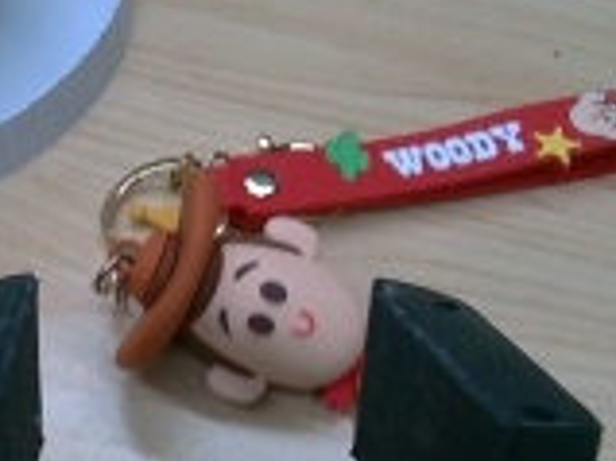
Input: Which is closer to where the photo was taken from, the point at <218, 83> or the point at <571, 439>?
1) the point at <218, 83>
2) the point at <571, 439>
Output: 2
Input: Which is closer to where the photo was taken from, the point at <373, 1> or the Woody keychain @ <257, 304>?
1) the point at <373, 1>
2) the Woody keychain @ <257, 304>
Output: 2
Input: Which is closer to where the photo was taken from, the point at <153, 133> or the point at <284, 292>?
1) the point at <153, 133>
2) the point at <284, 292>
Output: 2
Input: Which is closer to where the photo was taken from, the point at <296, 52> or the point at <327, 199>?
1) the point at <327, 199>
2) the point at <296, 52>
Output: 1
